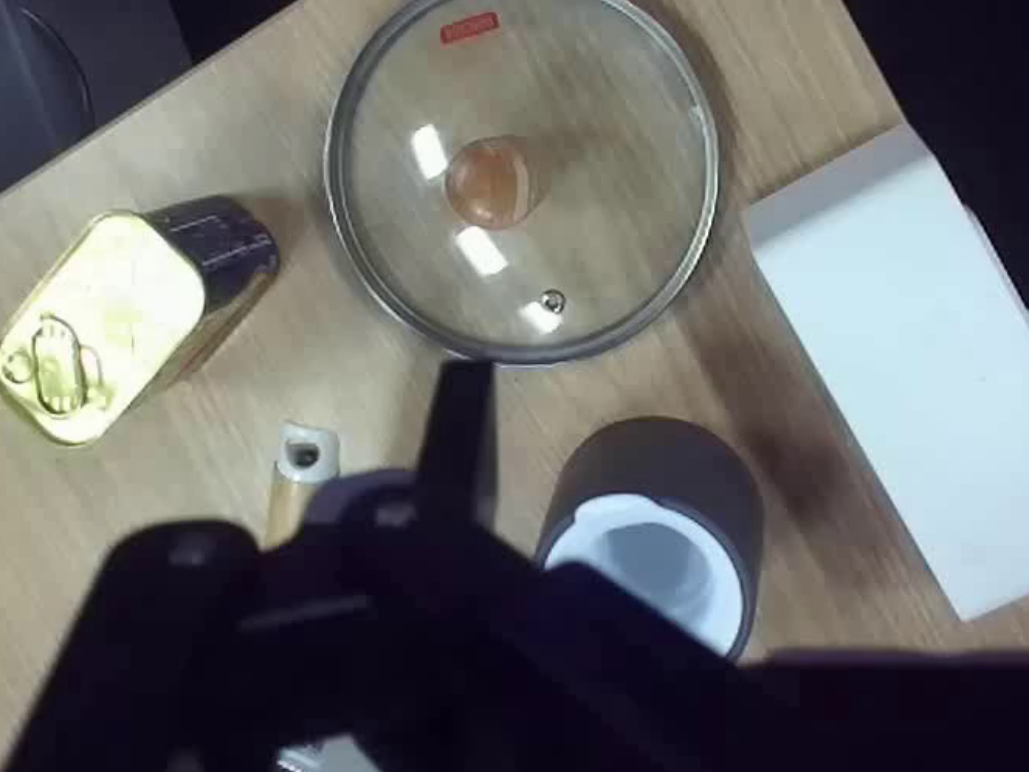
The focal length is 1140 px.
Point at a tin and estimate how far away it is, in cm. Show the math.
Position in the image: (149, 289)
Edge pixels: (32, 423), (229, 198)
Apparent size = √((229 - 32)² + (423 - 198)²) = 299 px
Actual size ≈ 12.1 cm
Depth = focal length × actual size / apparent size = 1140 × 12.1 / 299 = 46.1 cm
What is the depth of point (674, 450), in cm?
46.6
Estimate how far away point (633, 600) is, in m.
0.094
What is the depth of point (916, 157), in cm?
41.9
